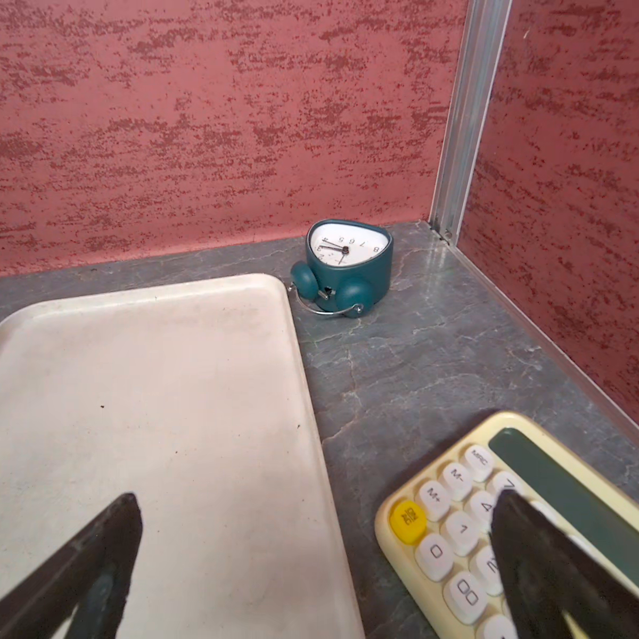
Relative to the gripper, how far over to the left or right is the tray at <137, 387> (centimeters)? 13.6 to the left
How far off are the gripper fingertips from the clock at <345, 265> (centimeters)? 25.1
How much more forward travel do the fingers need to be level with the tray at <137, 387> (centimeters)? 17.1
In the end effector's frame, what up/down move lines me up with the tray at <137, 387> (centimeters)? 9.4 down
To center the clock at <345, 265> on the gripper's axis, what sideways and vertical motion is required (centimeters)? 3.5 to the right; 2.6 down
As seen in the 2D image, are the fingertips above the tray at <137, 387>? no
